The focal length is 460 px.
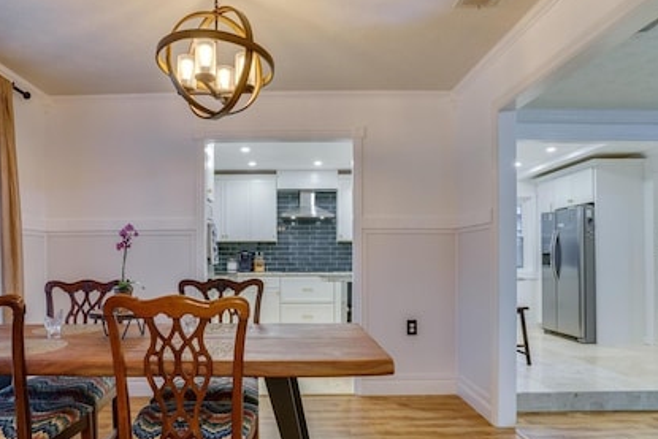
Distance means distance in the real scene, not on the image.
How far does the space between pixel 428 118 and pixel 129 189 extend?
2404 mm

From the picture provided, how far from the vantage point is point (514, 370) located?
2.96m

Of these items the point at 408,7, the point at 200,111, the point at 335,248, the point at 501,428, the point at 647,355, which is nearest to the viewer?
the point at 200,111

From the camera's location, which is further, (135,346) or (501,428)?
(501,428)

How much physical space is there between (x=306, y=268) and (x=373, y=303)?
2.71 m

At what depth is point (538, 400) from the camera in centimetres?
329

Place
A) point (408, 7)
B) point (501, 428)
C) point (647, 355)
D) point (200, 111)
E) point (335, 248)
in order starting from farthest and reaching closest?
1. point (335, 248)
2. point (647, 355)
3. point (501, 428)
4. point (408, 7)
5. point (200, 111)

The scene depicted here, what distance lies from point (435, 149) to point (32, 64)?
289 centimetres

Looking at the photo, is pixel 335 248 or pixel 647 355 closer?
pixel 647 355

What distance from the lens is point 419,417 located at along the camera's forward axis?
303 cm

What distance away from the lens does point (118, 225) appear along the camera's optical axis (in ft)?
11.3

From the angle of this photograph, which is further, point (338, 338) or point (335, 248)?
point (335, 248)

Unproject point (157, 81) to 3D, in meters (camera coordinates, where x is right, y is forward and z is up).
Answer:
(-1.23, 3.25, 0.97)

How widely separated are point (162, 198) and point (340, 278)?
2488mm

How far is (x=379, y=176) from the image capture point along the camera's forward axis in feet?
12.0

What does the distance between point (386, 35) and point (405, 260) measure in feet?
5.40

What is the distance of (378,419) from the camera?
2.98 m

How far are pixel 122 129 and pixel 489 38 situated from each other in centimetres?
264

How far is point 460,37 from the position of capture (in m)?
2.82

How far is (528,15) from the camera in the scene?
260 centimetres

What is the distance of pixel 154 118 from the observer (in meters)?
3.54

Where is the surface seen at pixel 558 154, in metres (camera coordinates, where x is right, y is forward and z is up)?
(2.61, 5.65, 0.72)

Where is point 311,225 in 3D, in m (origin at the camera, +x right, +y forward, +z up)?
(-0.26, 6.21, -0.10)
